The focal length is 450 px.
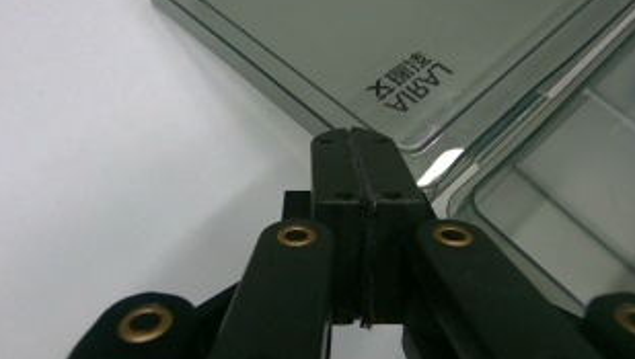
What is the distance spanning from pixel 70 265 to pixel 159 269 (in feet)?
0.082

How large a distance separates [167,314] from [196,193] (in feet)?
0.264

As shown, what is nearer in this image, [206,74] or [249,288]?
[249,288]

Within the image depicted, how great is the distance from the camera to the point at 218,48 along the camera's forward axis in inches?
6.31

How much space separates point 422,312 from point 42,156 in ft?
0.416

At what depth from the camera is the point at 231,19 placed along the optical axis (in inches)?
6.46

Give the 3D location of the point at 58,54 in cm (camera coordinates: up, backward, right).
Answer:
(4.5, -15.9, -9.2)

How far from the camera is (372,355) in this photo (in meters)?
0.123

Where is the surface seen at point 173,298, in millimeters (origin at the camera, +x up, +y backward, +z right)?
(-18, -66, -21)

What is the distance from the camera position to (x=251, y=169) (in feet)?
0.475

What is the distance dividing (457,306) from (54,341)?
0.109 meters

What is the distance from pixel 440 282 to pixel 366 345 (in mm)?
65

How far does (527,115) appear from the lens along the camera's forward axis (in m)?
0.110

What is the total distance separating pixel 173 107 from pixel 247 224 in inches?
1.97

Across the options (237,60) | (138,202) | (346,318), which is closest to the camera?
(346,318)

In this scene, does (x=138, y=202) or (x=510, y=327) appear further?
(x=138, y=202)

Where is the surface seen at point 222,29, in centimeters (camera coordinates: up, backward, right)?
(5.4, -16.1, -3.4)

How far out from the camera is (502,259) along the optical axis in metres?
0.071

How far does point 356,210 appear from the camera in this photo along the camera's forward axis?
8.5 centimetres

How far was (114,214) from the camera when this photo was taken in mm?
135

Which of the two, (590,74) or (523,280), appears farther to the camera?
(590,74)

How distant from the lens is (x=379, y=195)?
86 mm

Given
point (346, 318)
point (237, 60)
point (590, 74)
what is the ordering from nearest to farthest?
point (346, 318)
point (590, 74)
point (237, 60)
